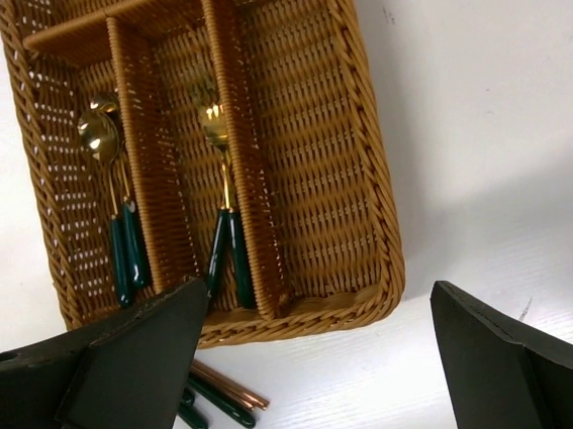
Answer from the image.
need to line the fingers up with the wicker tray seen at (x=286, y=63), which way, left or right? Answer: Left
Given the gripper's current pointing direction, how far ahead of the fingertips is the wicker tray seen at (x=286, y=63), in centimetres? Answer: Roughly 24.0 cm
